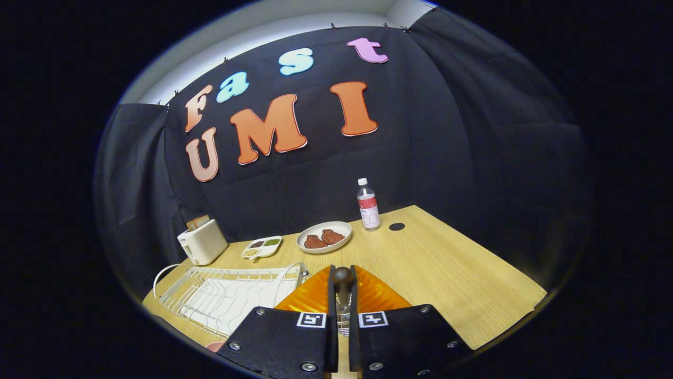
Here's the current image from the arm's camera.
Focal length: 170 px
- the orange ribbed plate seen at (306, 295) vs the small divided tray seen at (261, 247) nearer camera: the orange ribbed plate
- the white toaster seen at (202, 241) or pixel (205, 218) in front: the white toaster seen at (202, 241)
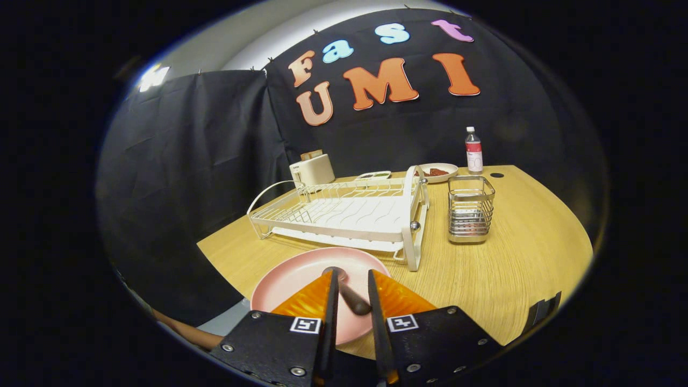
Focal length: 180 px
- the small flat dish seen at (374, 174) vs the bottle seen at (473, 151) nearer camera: the bottle
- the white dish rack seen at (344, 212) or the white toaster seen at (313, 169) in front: the white dish rack
